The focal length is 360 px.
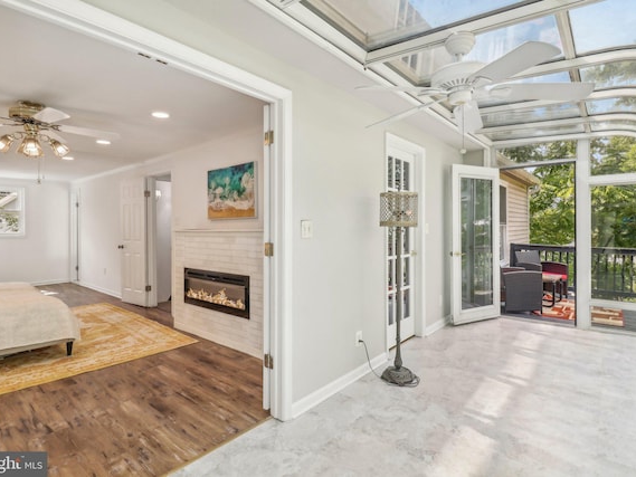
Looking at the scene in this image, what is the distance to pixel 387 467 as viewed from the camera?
190 cm

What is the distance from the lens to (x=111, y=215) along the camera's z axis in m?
6.98

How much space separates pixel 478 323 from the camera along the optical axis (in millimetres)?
4700

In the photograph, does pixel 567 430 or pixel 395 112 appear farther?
pixel 395 112

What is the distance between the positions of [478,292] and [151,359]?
162 inches

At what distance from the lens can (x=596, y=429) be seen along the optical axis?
7.26 ft

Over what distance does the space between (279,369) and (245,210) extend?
2.03 meters

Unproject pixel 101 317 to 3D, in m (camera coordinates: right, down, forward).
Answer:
(-3.12, 1.14, 5.22)

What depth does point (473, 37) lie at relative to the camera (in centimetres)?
197

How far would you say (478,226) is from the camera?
4.86m

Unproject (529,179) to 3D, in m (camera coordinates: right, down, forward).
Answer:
(4.68, -1.31, 7.76)

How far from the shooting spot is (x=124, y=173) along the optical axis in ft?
21.2

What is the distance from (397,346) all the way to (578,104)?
115 inches

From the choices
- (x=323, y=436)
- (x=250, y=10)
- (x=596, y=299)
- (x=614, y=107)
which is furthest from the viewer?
(x=596, y=299)

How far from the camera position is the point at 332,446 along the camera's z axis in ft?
6.88

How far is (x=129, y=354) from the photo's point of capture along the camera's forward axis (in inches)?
147

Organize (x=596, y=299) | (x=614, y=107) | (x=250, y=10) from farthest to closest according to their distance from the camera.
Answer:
(x=596, y=299) → (x=614, y=107) → (x=250, y=10)

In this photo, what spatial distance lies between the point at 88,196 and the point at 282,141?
7050 millimetres

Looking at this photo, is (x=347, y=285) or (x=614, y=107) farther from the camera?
(x=614, y=107)

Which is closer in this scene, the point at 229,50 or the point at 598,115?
the point at 229,50

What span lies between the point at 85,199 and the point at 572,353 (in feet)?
29.4

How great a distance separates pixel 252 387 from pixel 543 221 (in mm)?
8300

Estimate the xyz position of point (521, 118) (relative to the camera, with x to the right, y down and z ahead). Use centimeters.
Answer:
(231, -136, 398)
